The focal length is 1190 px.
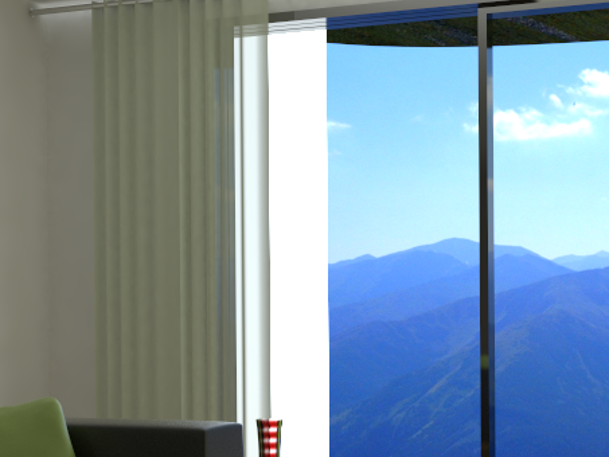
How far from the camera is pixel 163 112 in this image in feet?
20.3

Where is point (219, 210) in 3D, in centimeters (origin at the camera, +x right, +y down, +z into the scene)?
(-42, -9, 606)

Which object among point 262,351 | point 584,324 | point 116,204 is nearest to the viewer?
point 262,351

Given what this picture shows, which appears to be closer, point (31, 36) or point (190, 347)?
point (190, 347)

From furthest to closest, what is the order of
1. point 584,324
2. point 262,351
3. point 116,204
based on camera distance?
point 584,324
point 116,204
point 262,351

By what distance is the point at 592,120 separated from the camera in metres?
11.6

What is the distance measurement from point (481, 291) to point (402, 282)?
6.20 meters

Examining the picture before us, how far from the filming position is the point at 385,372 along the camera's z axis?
11.7 metres

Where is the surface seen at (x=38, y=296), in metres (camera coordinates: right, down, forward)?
(-1.40, 0.37, 6.50)

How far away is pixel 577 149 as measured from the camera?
11585 millimetres

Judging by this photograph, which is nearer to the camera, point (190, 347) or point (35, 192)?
point (190, 347)

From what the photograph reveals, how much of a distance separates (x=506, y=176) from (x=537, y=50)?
1276 millimetres

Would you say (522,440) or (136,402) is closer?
(136,402)

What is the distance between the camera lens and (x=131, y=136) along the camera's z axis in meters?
6.30

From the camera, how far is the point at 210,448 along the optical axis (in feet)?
11.5

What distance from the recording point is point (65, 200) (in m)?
6.57

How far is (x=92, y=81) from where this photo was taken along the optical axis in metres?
6.55

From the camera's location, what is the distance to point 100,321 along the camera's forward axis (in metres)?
6.30

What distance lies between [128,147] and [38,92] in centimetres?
66

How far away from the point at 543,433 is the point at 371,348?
1.89 m

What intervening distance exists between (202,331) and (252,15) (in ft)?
5.18

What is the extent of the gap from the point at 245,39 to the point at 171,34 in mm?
430

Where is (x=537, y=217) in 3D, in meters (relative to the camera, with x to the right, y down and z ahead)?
(2.29, -0.12, 11.65)
